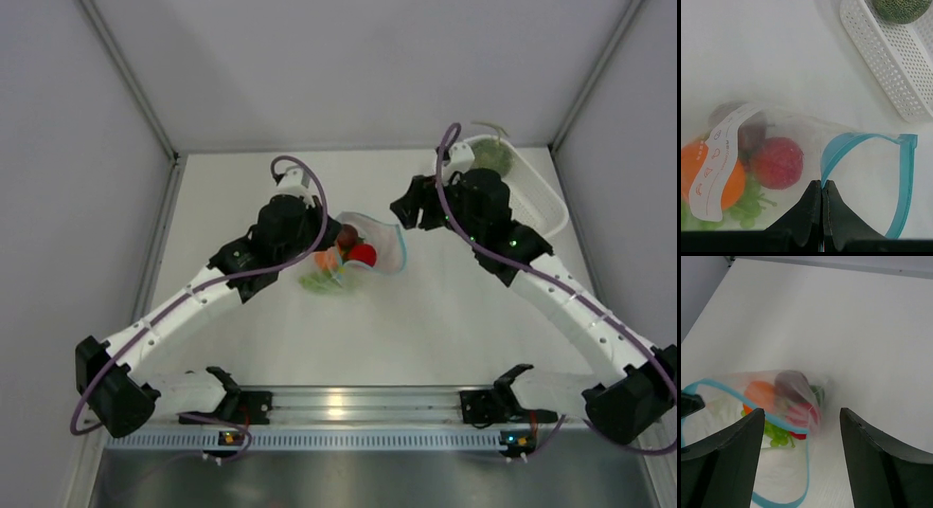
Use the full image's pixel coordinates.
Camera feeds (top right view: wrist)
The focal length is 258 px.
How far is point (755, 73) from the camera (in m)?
0.405
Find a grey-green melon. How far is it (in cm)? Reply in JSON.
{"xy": [901, 5], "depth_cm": 49.2}
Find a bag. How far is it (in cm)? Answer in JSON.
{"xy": [784, 127], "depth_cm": 40.2}
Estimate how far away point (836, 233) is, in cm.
7.5
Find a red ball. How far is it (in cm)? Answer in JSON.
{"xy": [778, 163], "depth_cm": 33.1}
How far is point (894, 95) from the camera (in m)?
0.507
